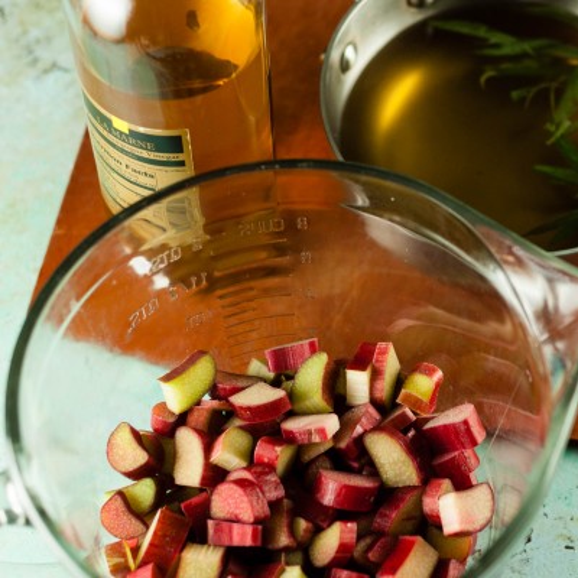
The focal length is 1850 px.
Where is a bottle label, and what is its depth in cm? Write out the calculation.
Location: (135, 156)
Edges: (88, 132), (191, 175)
Size in pixels = √((191 − 88)² + (175 − 132)²) = 112 px
Actual size ≈ 4.7 cm
Distance from the camera = focal length × actual size / size in pixels = 1850 × 4.7 / 112 = 77.6 cm
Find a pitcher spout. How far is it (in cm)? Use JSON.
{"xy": [557, 311], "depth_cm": 67.3}
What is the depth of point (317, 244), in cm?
74.3
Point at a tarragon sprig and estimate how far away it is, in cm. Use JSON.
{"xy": [564, 116], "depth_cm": 86.1}
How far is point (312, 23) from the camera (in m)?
0.911
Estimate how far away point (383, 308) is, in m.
0.768
